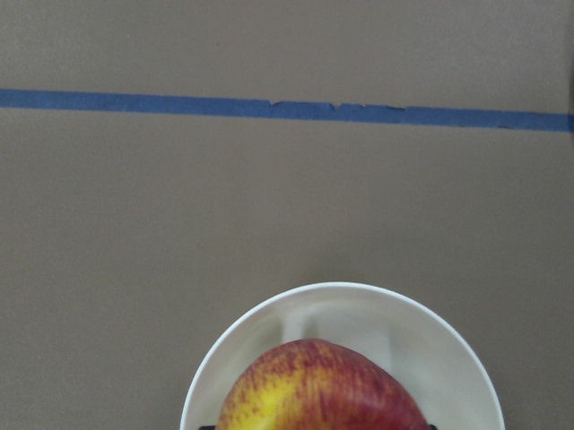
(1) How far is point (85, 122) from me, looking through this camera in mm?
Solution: 212 millimetres
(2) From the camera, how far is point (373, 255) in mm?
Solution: 205 millimetres
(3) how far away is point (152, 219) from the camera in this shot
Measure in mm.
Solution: 207 millimetres
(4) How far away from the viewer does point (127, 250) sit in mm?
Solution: 206 millimetres
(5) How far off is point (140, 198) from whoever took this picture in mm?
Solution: 208 millimetres
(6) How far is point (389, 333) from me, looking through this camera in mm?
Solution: 189 millimetres
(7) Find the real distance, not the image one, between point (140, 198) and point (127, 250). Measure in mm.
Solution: 26 millimetres
